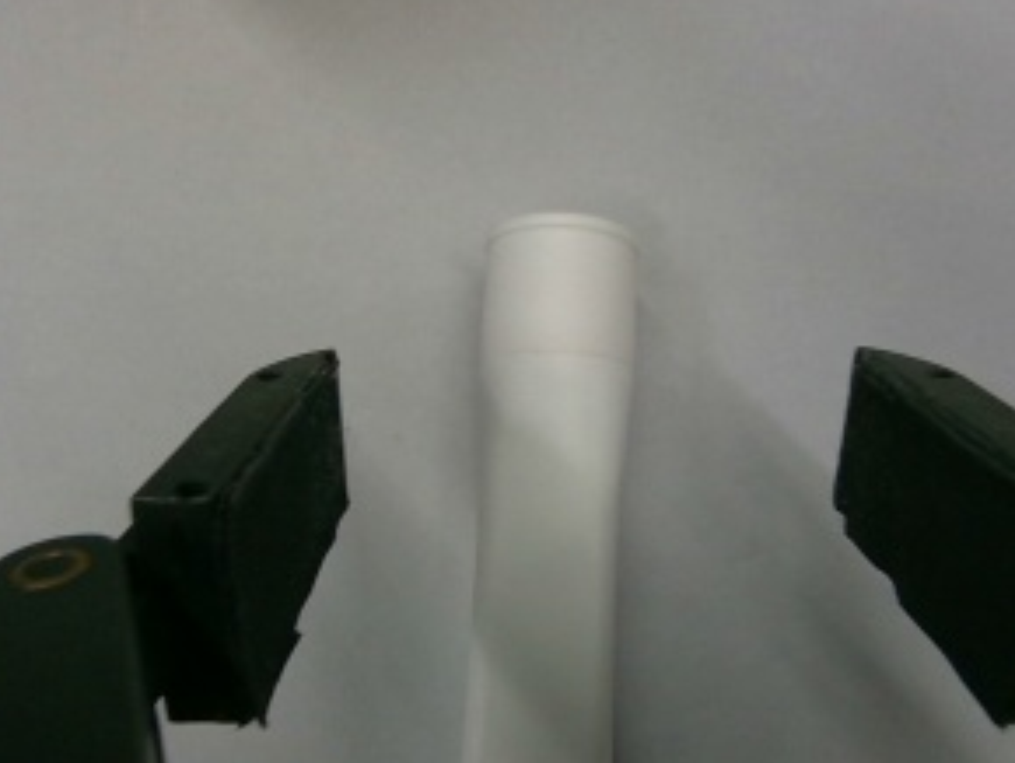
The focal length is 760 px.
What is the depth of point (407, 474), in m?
0.13
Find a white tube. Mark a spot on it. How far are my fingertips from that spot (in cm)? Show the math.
Where the fingertips would meet: at (583, 390), depth ≈ 11.2 cm
White tube: at (558, 299), depth ≈ 11.8 cm
Ahead = object depth - fingertip depth = 11.8 - 11.2 = 0.6 cm
Right of the fingertips ≈ -0.4 cm
Down from the fingertips ≈ -1.4 cm
Total distance = √(ahead² + right² + down²) = √(0.6² + (-0.4)² + (-1.4)²) = 1.6 cm
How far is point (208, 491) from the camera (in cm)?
6.4
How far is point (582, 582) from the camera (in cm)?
11.6
